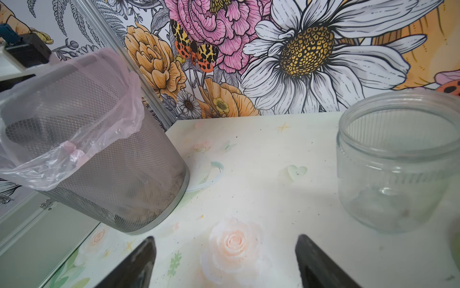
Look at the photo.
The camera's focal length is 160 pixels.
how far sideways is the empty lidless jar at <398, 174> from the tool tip 0.128 m to the right.
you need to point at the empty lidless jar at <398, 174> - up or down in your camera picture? Up.
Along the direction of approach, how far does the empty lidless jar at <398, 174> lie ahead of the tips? 0.038 m.
